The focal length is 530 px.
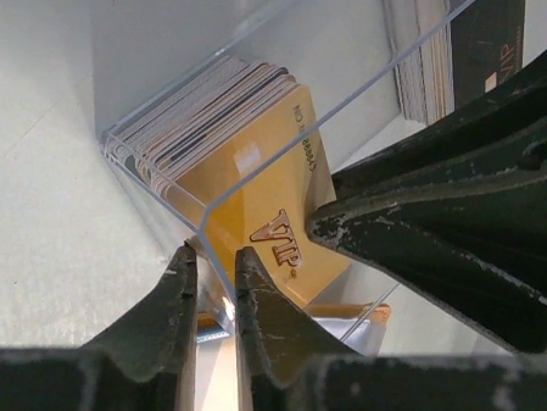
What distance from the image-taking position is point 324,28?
212 millimetres

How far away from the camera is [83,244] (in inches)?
7.03

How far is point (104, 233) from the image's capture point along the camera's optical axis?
0.18 meters

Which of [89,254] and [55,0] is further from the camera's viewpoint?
[89,254]

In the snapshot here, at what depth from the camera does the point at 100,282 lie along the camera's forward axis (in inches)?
7.49

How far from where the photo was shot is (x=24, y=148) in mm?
151

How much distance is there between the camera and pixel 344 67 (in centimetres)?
22.9

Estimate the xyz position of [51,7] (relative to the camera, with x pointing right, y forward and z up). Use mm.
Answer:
(-62, 140, 55)

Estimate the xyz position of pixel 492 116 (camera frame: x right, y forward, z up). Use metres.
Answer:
(0.063, 0.156, 0.026)

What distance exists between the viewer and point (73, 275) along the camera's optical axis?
0.18 meters

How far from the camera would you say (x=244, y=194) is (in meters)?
0.16

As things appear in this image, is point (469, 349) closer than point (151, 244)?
No

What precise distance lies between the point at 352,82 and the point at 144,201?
109mm

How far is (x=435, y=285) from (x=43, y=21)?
14.2 cm

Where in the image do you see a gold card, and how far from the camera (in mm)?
(279, 203), 171 mm

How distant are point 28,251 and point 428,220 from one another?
126 mm

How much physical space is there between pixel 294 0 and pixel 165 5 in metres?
0.06

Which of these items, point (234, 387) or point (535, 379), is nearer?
point (535, 379)
